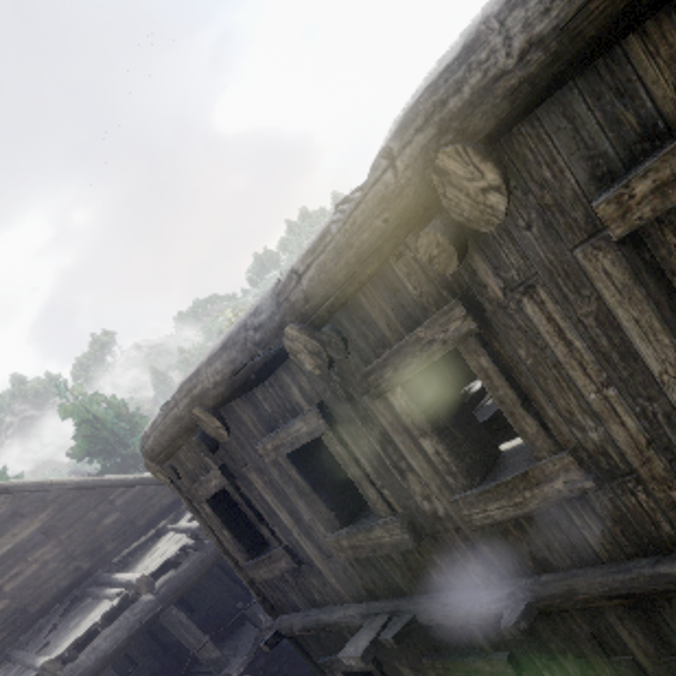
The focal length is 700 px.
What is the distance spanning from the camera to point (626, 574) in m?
4.07

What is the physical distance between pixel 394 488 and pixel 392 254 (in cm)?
214

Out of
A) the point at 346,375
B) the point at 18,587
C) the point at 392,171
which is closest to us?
the point at 392,171

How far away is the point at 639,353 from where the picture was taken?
11.2 ft

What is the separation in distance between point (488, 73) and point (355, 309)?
6.41ft

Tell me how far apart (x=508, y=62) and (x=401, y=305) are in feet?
5.54

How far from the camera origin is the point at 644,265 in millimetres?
3198

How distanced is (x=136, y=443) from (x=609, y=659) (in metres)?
32.1

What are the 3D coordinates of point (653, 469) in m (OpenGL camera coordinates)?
(1.78, -0.73, -3.68)

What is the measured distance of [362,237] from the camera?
437 cm

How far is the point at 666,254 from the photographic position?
3050mm

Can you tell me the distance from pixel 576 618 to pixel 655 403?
6.95ft

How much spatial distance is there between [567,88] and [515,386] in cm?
165

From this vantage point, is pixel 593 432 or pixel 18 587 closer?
pixel 593 432

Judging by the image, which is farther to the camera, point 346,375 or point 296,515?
point 296,515

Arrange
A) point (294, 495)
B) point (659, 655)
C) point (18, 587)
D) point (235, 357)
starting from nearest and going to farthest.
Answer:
point (659, 655), point (235, 357), point (294, 495), point (18, 587)

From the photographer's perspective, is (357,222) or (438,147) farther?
(357,222)

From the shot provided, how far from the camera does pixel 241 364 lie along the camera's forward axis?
6.23 meters

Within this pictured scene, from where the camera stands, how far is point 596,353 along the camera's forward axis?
11.8 feet

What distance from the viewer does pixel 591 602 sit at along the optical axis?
438cm

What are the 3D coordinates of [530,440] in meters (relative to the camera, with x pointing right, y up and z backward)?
(1.20, -0.64, -4.20)

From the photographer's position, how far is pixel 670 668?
423 centimetres

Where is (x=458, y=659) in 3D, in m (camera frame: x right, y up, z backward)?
(1.13, -3.04, -6.13)
